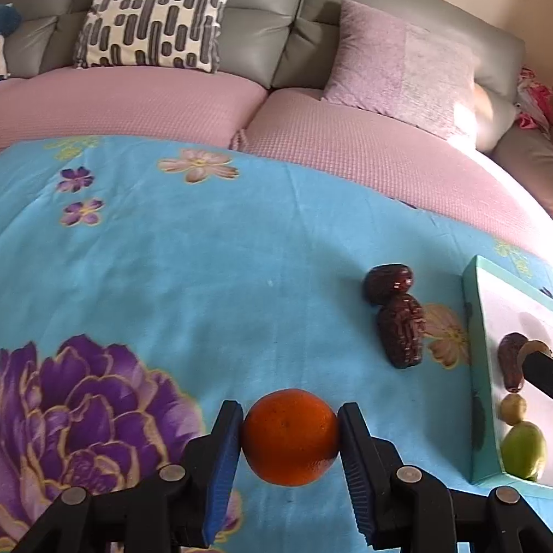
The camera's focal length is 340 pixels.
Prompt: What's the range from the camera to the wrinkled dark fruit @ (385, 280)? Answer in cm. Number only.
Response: 24.9

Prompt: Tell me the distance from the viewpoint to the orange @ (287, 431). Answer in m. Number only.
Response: 0.103

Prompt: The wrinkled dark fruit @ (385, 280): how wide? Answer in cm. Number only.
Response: 2.7

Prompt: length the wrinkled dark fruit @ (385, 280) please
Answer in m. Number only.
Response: 0.042

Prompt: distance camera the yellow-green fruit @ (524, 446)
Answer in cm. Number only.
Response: 17.7

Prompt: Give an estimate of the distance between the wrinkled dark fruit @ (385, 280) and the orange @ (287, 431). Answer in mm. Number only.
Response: 178

